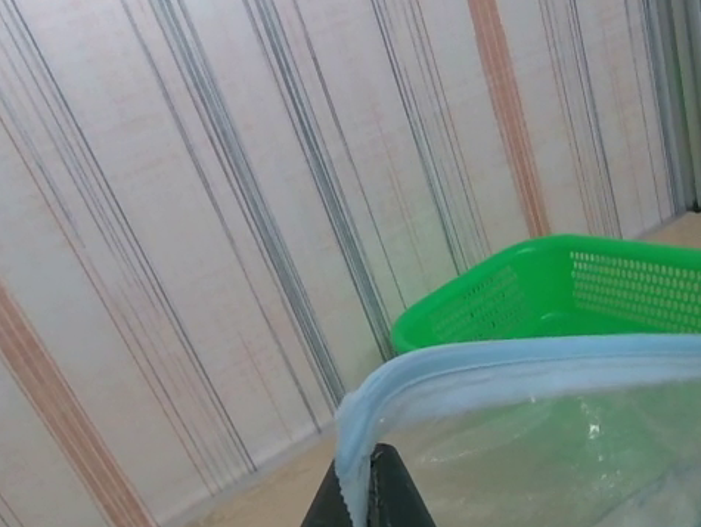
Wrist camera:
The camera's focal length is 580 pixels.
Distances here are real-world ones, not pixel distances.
distance between the point at <56, 501> and the point at <489, 118>: 26 inches
the point at <27, 340> depth from viewpoint: 22 inches
range the point at <27, 340> to the point at <331, 253>: 13 inches
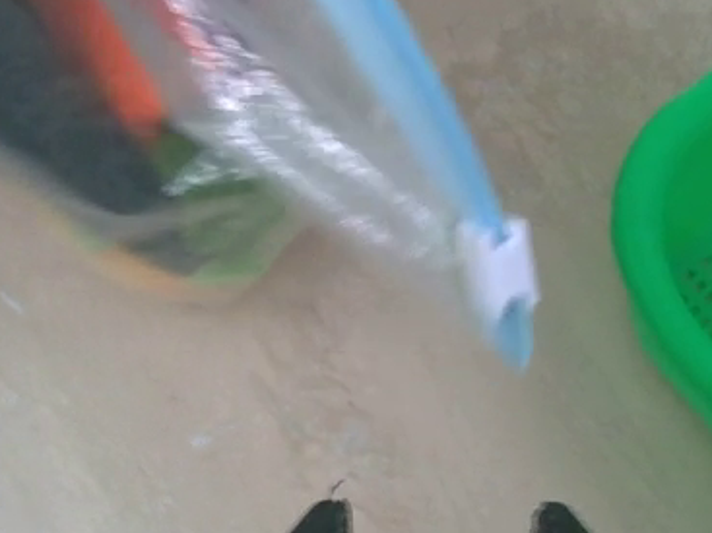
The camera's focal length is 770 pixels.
distance between the point at <598, 518> and the point at <670, 16>: 10 inches
the point at <670, 16> depth from viewpoint: 15 inches
range the point at <584, 24> to the point at <625, 225>: 7 inches
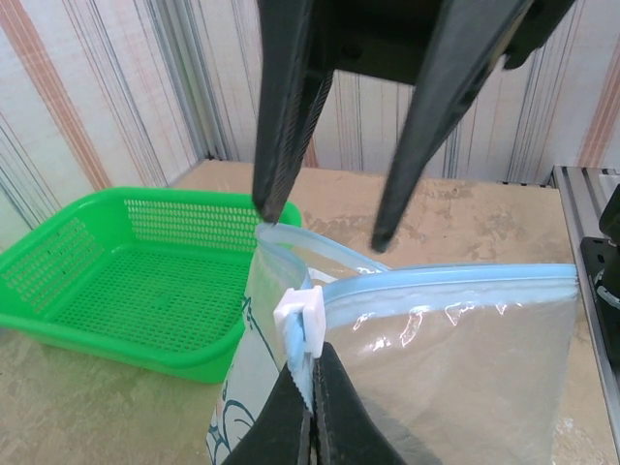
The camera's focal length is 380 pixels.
distance between the point at <83, 435> and the point at <431, 240>: 19 inches
the point at <184, 433> depth from viewpoint: 15 inches
range the point at <184, 433> to the point at <34, 129>: 19 inches
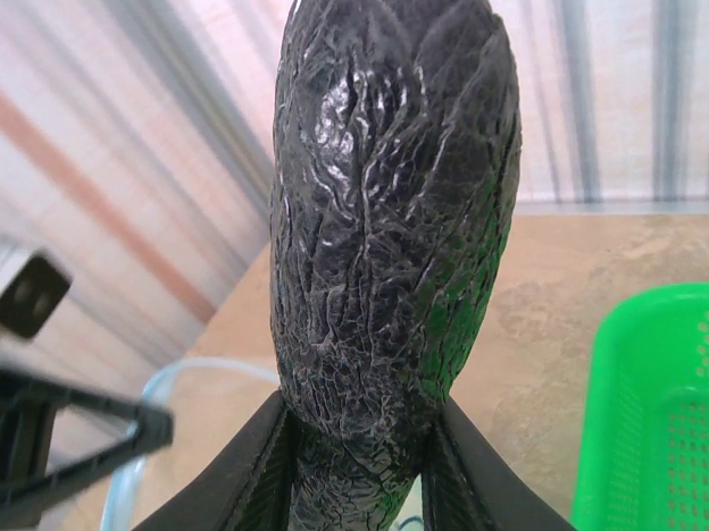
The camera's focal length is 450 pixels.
distance between the point at <155, 93> and the point at <383, 270>: 30 inches
the point at <459, 330> depth from viewpoint: 3 inches
range the point at <222, 308> to the point at <381, 416>: 28 inches
